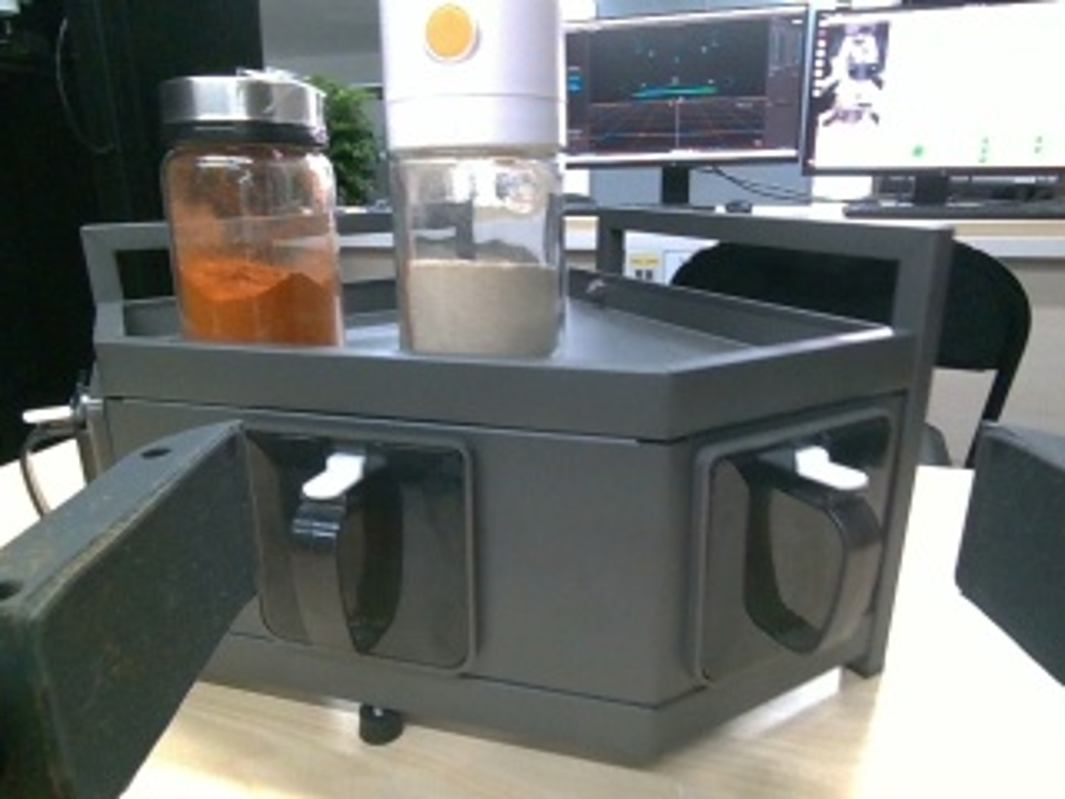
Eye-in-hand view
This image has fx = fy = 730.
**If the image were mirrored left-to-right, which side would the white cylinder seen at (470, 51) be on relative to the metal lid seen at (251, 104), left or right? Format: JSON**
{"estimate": "left"}

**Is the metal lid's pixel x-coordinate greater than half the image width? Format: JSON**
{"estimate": "no"}

